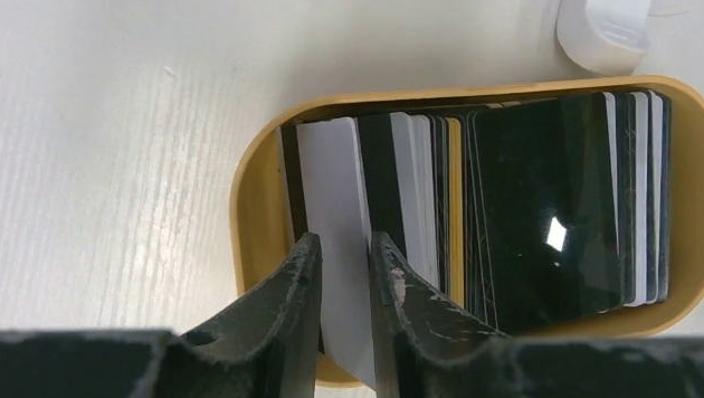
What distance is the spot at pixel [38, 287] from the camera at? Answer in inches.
7.5 in.

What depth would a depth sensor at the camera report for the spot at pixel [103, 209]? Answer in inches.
7.5 in.

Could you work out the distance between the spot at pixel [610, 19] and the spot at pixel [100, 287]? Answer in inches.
9.2 in.

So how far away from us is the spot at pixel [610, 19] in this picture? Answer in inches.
7.5 in.

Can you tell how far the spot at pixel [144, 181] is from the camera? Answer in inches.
7.5 in.

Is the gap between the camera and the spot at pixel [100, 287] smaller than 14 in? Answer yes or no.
Yes.

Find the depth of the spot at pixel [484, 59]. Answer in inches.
8.1 in.

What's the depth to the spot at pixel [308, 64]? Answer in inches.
7.7 in.

